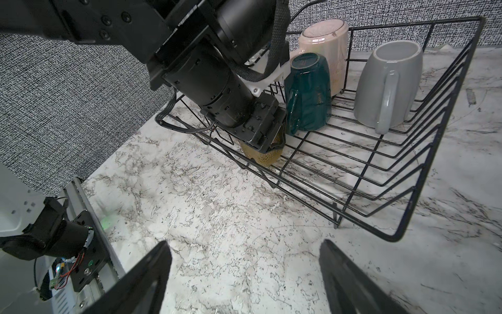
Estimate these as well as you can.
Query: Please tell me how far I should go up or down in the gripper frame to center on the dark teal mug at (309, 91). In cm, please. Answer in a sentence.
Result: In the gripper's own frame, the vertical correction needed to align with the dark teal mug at (309, 91) is 3.8cm up.
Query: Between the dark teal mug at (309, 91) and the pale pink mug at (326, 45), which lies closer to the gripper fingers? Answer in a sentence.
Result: Checking the dark teal mug at (309, 91) against the pale pink mug at (326, 45), the one nearer my gripper is the dark teal mug.
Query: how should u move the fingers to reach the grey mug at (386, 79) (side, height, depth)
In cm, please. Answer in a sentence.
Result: The three-part move needed to put the fingertips on the grey mug at (386, 79) is 20.2cm right, 6.1cm up and 19.5cm forward.
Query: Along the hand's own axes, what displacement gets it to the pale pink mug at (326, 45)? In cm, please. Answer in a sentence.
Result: Measured from the fingertips in gripper coordinates, the pale pink mug at (326, 45) lies 14.8cm right, 10.4cm up and 28.6cm forward.
